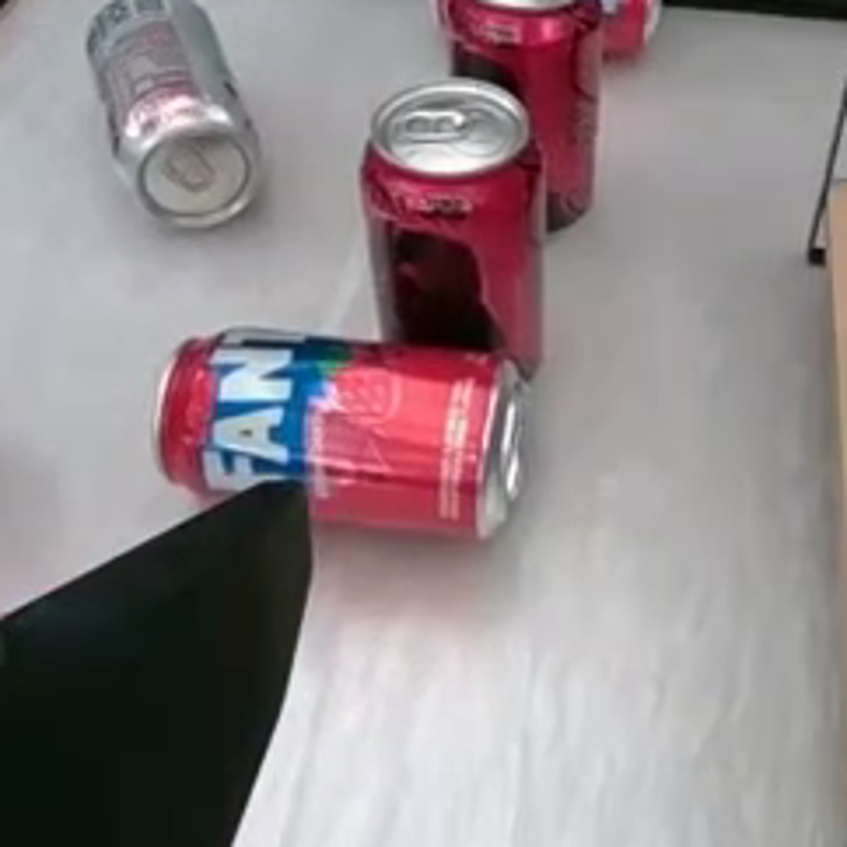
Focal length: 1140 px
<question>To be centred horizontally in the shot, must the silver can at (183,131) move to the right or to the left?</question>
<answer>Right.</answer>
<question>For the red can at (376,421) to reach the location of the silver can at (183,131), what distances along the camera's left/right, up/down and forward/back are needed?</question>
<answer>Left by 10 cm, up by 12 cm and forward by 11 cm.</answer>
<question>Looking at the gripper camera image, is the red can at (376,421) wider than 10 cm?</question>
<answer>No.</answer>
